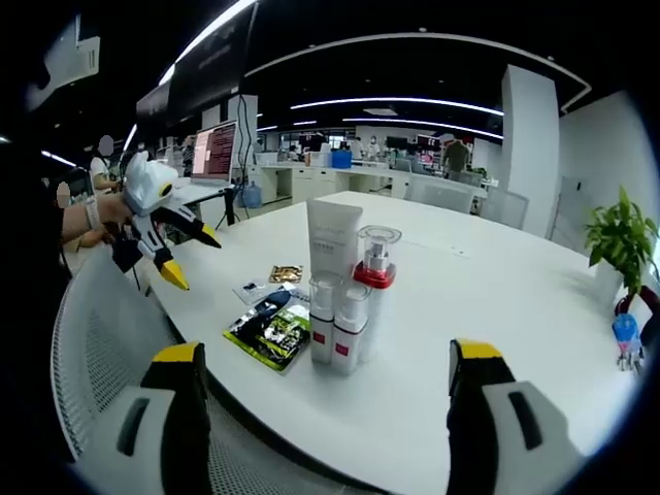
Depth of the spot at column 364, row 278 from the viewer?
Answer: I'd estimate 197 mm.
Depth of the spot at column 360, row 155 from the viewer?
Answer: I'd estimate 4840 mm.
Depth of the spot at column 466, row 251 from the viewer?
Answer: I'd estimate 547 mm.
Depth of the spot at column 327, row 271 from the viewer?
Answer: I'd estimate 222 mm.
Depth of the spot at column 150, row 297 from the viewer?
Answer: I'd estimate 326 mm.
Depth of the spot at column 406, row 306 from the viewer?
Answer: I'd estimate 341 mm.
